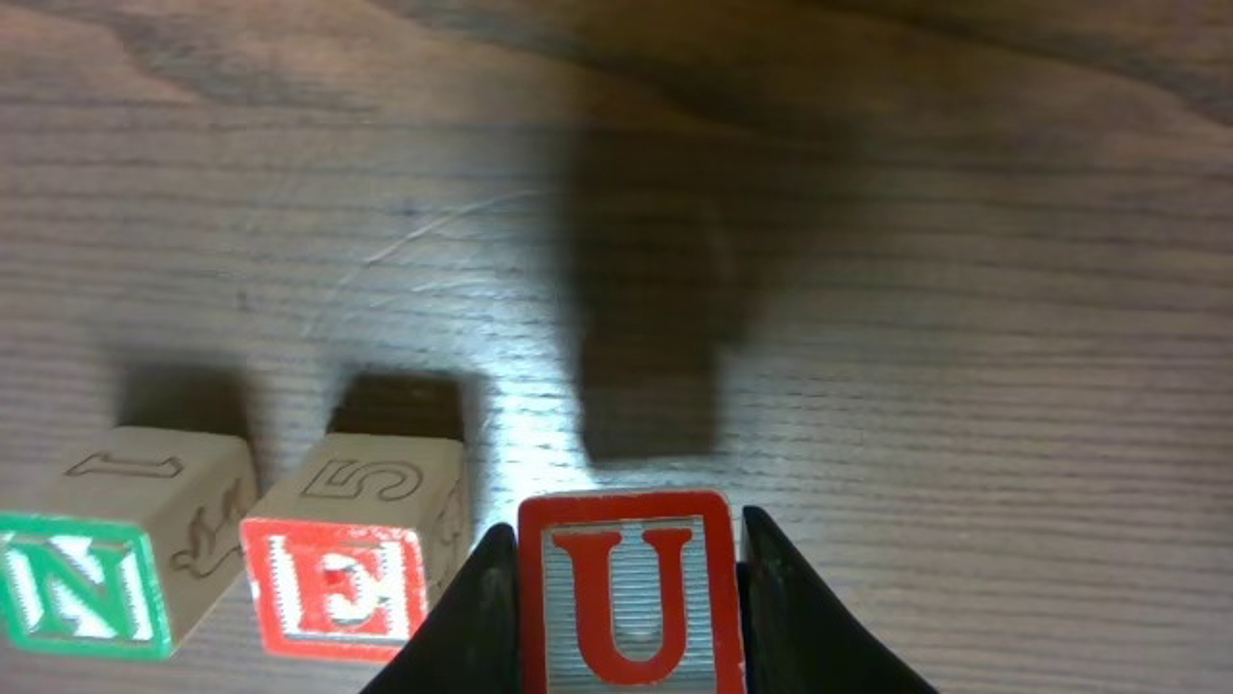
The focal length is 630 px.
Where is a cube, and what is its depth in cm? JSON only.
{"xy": [627, 556], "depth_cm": 8.5}
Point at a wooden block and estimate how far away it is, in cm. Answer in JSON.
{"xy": [357, 531], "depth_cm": 10.2}
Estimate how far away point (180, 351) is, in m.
0.124
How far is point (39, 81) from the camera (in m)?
0.108
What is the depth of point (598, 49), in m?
0.104
